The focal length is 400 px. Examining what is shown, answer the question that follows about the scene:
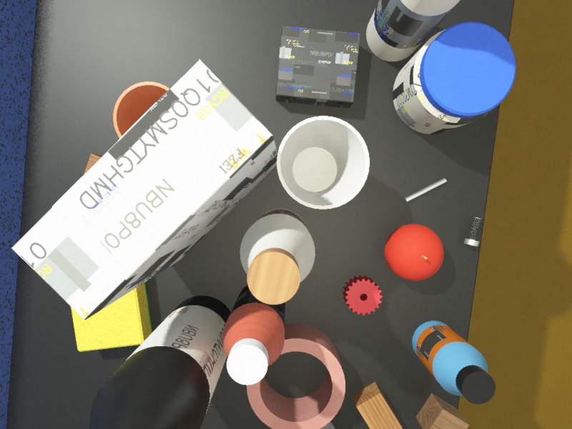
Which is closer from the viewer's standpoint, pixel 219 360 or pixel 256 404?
pixel 219 360

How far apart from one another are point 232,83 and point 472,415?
1.37 meters

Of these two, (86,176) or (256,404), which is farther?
(256,404)

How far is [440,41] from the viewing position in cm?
34.6

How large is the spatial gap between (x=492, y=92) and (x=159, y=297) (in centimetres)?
40.0

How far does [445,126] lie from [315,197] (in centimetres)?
14.6

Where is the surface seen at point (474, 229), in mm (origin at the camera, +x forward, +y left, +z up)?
(443, -211, -17)

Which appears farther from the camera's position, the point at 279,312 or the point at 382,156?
the point at 382,156

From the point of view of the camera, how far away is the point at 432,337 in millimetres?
421

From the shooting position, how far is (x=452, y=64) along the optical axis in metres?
0.35

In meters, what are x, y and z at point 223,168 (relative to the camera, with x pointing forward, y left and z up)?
(0.237, 0.037, 0.028)

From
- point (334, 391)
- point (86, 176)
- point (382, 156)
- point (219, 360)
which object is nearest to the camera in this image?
point (86, 176)

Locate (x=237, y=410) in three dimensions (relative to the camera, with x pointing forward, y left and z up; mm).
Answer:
(466, 57, -230)

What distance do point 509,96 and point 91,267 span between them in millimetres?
1372

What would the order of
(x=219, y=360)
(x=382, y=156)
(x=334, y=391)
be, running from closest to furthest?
1. (x=219, y=360)
2. (x=334, y=391)
3. (x=382, y=156)

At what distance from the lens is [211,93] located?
23.4 centimetres

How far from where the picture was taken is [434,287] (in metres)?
0.46

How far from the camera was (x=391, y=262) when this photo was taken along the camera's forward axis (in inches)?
16.34

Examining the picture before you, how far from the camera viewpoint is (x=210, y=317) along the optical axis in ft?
1.30

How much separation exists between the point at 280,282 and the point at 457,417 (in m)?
0.34

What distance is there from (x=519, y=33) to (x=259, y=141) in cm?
136.3

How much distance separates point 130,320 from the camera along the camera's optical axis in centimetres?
42.5

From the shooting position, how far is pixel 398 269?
411 mm
